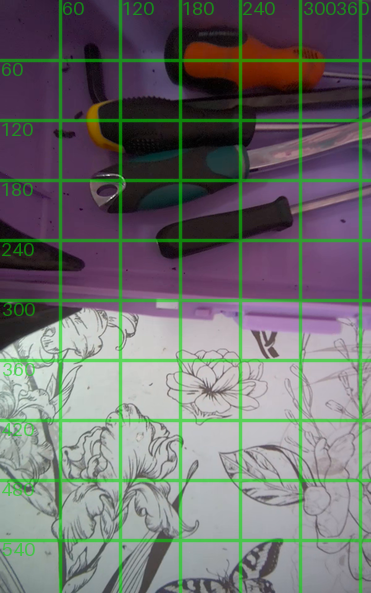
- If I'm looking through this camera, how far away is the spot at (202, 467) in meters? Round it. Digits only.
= 0.15
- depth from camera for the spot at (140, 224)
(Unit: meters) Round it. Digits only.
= 0.13
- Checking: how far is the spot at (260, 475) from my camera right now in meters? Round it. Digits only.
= 0.15
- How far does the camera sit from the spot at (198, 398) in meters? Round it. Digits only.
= 0.15
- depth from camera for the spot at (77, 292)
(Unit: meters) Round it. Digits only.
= 0.07
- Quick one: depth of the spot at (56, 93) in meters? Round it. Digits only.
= 0.13
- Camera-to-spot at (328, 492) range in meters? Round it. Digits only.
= 0.15
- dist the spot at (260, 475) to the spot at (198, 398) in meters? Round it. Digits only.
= 0.07
